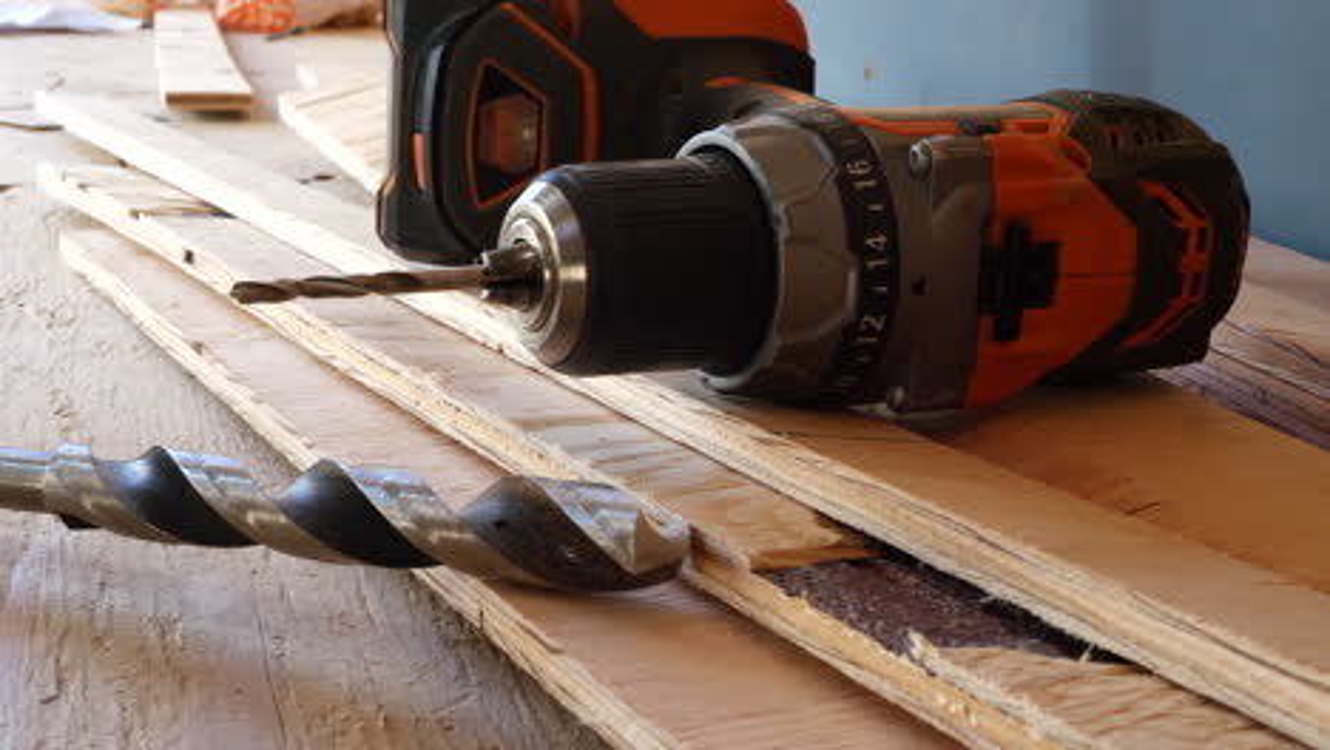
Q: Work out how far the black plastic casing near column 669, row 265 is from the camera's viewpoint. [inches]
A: Close to 20.3 in.
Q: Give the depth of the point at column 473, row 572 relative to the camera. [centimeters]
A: Its depth is about 49.5 cm.
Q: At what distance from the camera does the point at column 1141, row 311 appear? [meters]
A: The point at column 1141, row 311 sits about 0.555 m away.
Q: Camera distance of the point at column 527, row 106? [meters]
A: About 0.639 m from the camera.
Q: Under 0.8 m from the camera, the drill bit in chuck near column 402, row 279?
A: Yep.
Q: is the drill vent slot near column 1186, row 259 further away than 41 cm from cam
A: Yep.
